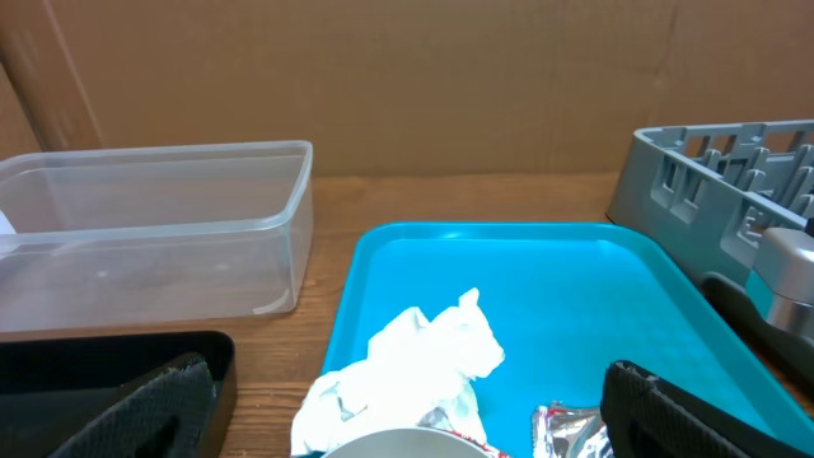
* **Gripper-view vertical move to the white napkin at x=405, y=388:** Down
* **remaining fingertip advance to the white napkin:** 10.4 centimeters
